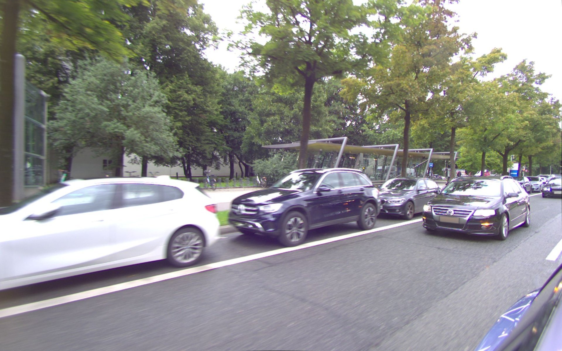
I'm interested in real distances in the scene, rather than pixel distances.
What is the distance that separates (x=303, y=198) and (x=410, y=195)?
5.38m

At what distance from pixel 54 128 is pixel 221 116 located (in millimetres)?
22235

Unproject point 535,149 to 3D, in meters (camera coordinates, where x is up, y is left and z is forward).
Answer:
(2.53, -30.21, 34.02)

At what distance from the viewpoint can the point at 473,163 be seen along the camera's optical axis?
45.0m

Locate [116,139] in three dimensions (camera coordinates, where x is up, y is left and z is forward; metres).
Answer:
(1.87, 9.73, 17.59)

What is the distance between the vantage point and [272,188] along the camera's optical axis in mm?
7214

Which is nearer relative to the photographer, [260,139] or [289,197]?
[289,197]

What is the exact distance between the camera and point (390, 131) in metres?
42.3

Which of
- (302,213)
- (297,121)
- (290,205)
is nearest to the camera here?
(290,205)

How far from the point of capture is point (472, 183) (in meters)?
8.78

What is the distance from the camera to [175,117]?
2510cm

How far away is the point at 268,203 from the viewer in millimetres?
5932

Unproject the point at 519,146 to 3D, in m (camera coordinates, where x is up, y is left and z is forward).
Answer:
(2.52, -24.59, 29.51)

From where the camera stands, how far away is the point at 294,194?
20.7ft

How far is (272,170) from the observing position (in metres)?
21.7

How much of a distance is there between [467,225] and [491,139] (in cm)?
2370

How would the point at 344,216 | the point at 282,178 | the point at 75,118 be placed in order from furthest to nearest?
1. the point at 75,118
2. the point at 282,178
3. the point at 344,216

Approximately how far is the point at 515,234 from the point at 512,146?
2985cm

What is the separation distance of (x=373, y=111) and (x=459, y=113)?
10389 millimetres

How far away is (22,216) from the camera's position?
3.56 metres

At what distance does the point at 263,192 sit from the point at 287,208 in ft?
2.64

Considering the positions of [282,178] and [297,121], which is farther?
[297,121]

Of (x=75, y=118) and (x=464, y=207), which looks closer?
(x=464, y=207)
